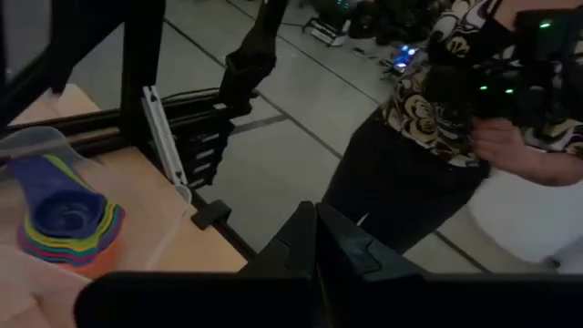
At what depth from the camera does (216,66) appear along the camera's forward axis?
9.110 ft

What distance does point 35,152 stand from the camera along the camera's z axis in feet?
1.141

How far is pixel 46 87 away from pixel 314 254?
388mm

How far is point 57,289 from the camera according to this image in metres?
0.289

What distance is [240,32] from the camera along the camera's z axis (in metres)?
3.738

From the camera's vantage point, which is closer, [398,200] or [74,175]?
[74,175]

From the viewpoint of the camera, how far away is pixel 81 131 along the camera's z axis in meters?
0.435

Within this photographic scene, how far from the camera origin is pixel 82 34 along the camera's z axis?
31.6cm

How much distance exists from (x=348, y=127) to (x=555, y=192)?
66.38 inches

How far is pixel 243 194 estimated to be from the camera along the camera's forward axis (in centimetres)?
171.8

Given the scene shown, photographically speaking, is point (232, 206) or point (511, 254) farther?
point (511, 254)

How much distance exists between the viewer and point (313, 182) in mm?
2073

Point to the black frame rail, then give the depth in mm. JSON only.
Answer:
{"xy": [138, 68], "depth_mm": 399}

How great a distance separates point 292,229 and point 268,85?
9.848 feet

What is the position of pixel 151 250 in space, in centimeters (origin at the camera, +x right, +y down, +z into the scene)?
(-17.3, 10.1, 35.8)

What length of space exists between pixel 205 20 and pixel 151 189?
3.744m

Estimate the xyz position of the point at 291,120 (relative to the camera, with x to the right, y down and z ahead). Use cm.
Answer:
(-2.2, -40.6, 259.4)

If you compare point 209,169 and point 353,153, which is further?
point 353,153
